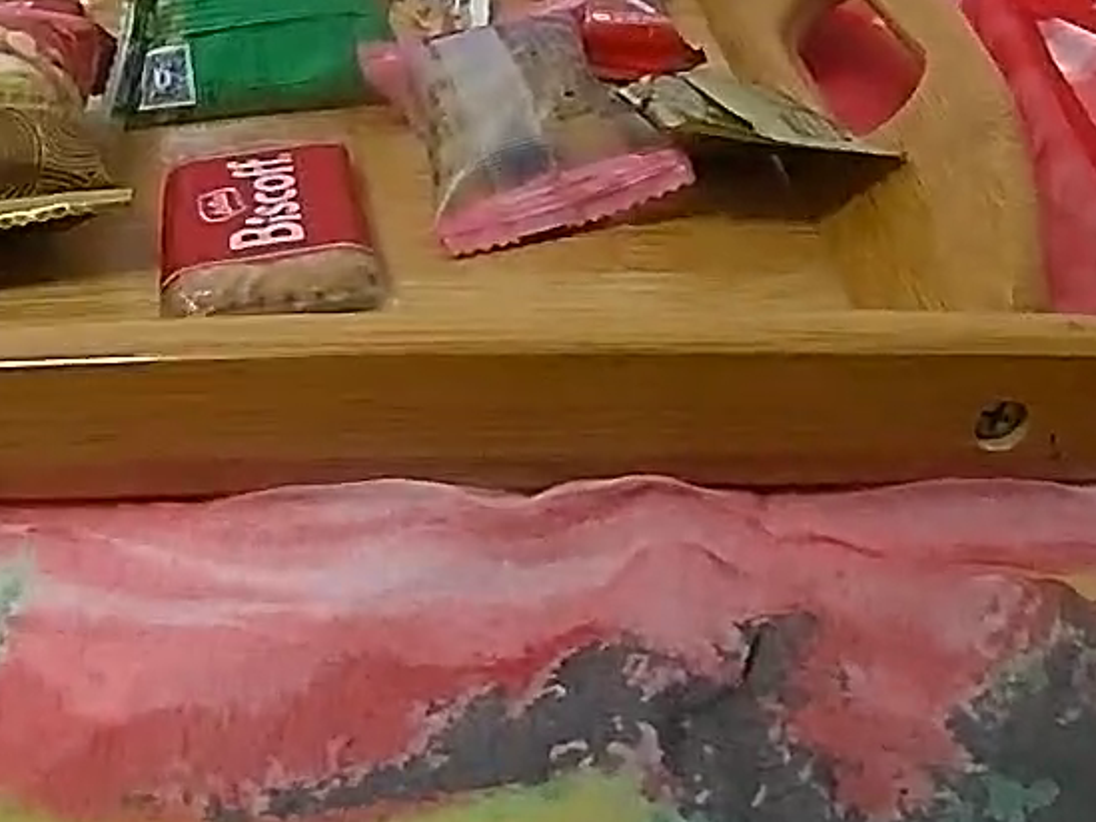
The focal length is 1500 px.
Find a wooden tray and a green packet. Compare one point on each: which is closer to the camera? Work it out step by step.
Wooden tray: at (144, 417), depth ~ 19.8 cm
Green packet: at (264, 28), depth ~ 30.0 cm
Comparison: 19.8 < 30.0
Closer to the camera: wooden tray
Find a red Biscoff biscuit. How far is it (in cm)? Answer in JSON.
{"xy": [274, 228], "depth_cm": 24.5}
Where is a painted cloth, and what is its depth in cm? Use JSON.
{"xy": [703, 697], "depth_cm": 18.0}
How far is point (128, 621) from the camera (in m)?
0.19
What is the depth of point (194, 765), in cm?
17.4
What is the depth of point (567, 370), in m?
0.20
